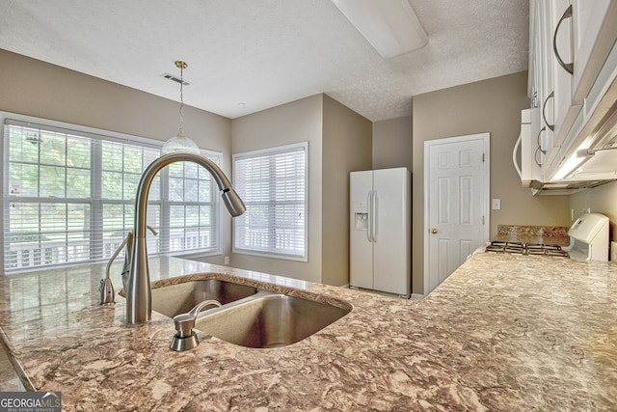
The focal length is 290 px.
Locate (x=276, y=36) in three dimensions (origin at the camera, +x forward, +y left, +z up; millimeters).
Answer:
(2463, 275, 1444)

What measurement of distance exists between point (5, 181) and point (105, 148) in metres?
0.90

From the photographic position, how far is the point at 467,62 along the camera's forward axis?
113 inches

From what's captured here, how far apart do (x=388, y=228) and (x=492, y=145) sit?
4.86 feet

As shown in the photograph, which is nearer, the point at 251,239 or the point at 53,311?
the point at 53,311

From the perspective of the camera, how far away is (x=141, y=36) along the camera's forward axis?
2.44 meters

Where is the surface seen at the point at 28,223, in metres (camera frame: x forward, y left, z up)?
(2.78, 2.69, -0.17)

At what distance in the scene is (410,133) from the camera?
14.8 feet

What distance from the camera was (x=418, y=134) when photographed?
143 inches

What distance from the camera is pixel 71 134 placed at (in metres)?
3.02

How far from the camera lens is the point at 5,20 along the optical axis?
2242mm

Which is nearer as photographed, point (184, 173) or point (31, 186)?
point (31, 186)

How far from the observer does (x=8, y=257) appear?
8.75 feet

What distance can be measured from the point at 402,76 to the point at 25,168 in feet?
12.9

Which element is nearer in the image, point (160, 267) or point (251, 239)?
point (160, 267)

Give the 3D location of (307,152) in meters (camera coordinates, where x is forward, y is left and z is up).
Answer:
(3.76, 0.02, 0.69)

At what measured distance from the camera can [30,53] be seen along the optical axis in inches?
106

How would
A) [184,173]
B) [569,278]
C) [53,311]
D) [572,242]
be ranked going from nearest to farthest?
1. [53,311]
2. [569,278]
3. [572,242]
4. [184,173]

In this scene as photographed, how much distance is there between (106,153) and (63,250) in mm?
1118

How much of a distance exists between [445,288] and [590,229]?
1.30 meters

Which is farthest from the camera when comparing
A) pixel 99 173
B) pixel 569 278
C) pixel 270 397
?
pixel 99 173

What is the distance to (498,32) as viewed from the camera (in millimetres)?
2404

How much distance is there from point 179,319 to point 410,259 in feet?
11.4
